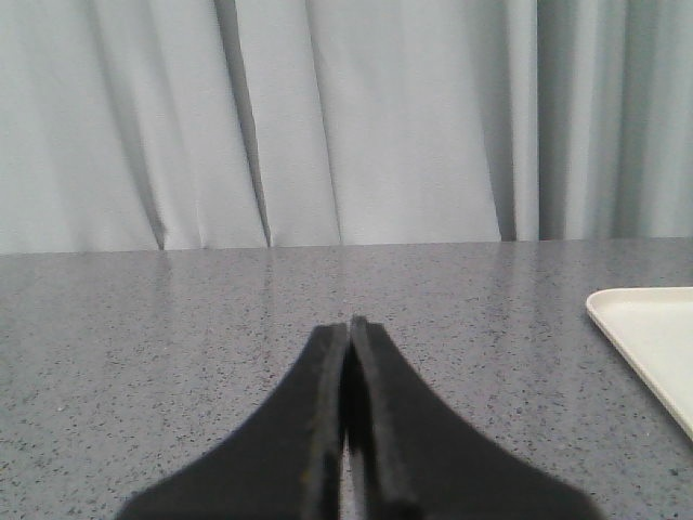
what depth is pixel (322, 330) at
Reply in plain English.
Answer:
0.115m, roughly.
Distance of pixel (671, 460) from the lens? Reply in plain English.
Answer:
The camera is 0.252m from pixel (671, 460).
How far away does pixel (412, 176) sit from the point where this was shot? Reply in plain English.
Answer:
I'd estimate 0.620m.
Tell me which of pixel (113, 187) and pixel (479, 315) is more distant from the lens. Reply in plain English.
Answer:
Probably pixel (113, 187).
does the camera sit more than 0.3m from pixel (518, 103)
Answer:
Yes
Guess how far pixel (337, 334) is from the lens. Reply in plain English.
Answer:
Close to 0.113m.
